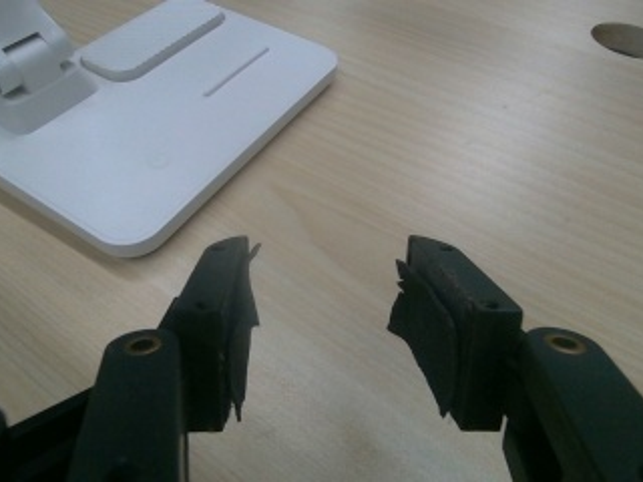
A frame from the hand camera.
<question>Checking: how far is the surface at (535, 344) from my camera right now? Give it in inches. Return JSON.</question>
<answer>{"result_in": 2.7}</answer>
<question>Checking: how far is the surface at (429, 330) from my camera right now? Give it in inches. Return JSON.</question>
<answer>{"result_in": 3.5}</answer>
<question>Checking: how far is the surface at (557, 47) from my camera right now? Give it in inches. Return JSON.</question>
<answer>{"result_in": 11.8}</answer>
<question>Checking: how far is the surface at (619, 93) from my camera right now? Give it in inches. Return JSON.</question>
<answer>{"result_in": 10.6}</answer>
